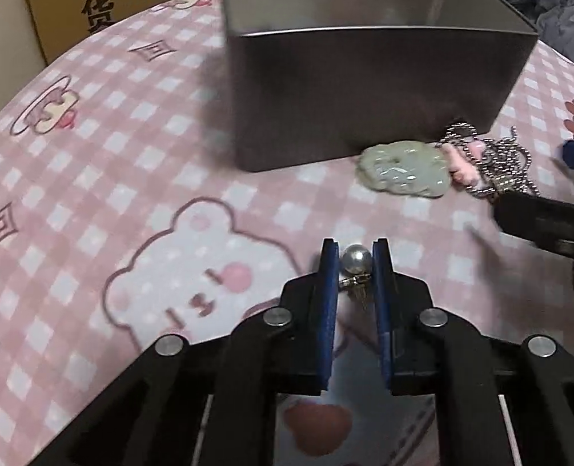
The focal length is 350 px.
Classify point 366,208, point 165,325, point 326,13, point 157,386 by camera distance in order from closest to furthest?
point 157,386, point 165,325, point 366,208, point 326,13

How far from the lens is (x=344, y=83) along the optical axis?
0.119 metres

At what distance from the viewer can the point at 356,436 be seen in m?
0.102

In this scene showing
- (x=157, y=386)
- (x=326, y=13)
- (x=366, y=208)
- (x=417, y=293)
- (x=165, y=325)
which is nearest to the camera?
(x=157, y=386)

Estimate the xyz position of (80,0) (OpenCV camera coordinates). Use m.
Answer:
(-0.602, -0.565, 0.681)

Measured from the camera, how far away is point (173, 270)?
0.427 feet

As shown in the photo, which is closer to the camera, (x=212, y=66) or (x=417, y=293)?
(x=417, y=293)

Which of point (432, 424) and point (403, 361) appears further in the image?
point (432, 424)

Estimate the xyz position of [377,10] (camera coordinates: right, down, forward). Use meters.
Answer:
(0.053, -0.137, 0.182)

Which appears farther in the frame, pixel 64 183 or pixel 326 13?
pixel 326 13

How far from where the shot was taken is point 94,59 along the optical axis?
0.193 m

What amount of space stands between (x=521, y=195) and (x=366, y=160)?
69 mm

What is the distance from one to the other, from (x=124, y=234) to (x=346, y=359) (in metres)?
0.097

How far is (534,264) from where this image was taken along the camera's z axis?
0.427 feet

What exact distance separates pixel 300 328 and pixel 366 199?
79 mm

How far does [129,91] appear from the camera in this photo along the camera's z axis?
0.178m

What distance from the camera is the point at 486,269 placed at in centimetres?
13.1

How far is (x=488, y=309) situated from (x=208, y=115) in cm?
15.7

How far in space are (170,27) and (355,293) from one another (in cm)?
21.5

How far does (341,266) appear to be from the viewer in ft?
0.427

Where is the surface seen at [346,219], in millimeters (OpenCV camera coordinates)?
(24, -5, 142)

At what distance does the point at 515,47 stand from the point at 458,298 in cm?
11.3

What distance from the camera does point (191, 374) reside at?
0.246ft
